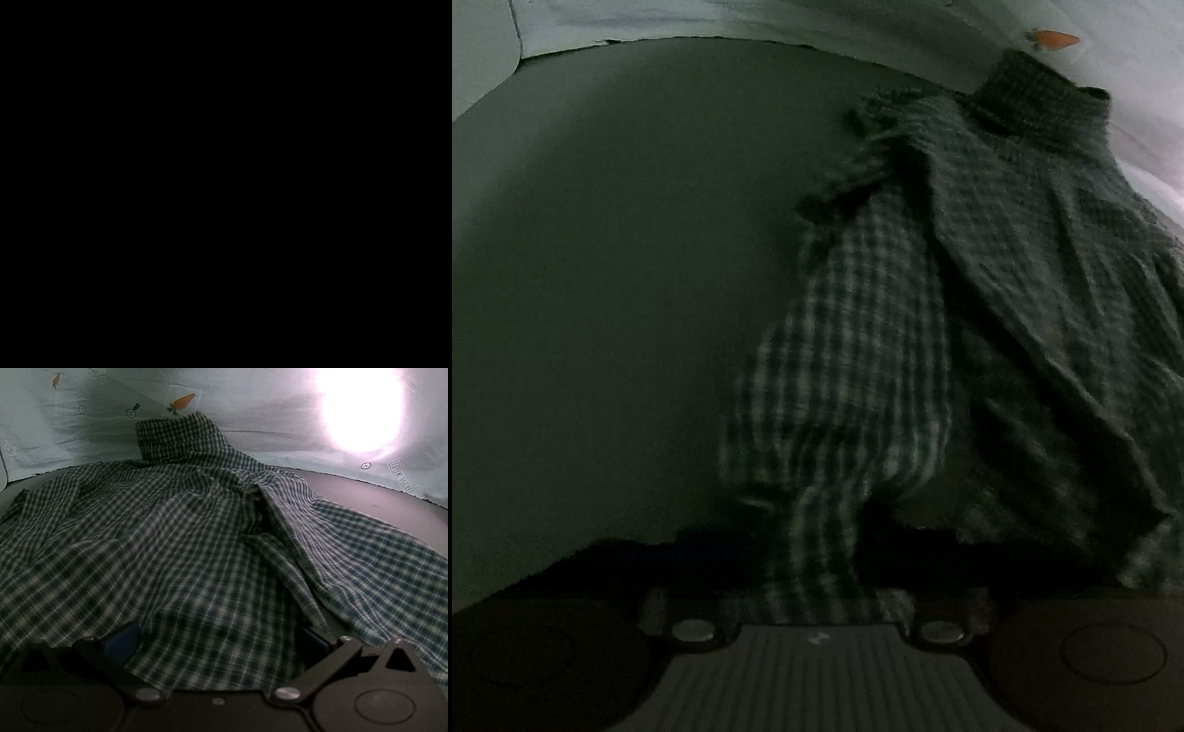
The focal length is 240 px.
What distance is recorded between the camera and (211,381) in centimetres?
41.5

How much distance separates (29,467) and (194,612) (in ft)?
2.929

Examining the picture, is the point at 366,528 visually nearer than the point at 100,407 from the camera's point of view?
Yes

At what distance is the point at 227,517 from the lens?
0.835ft

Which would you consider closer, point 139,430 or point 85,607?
point 85,607

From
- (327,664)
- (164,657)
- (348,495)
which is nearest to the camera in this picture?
(327,664)

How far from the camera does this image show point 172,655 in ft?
0.428

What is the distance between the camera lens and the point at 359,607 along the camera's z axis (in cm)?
15.4

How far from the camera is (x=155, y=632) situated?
14.1cm

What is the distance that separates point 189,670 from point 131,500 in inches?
9.96

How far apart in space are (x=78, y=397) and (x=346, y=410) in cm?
67.3

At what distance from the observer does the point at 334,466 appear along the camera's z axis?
19.57 inches

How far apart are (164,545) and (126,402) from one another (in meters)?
0.474

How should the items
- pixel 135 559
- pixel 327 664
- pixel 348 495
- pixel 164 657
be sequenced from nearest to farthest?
pixel 327 664 → pixel 164 657 → pixel 135 559 → pixel 348 495

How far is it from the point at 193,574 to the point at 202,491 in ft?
0.562

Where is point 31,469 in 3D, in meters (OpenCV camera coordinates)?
(-0.687, -0.307, 0.612)

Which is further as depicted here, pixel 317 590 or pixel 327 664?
pixel 317 590

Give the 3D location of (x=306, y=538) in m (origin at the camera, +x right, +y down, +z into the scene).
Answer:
(0.076, -0.012, 0.209)

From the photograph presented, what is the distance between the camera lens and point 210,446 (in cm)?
42.7

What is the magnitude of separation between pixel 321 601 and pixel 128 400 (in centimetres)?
58.7

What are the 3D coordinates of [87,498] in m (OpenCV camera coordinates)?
(-0.218, -0.086, 0.334)

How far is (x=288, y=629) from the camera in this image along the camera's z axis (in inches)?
5.70

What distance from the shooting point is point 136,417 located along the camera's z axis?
1.610 ft
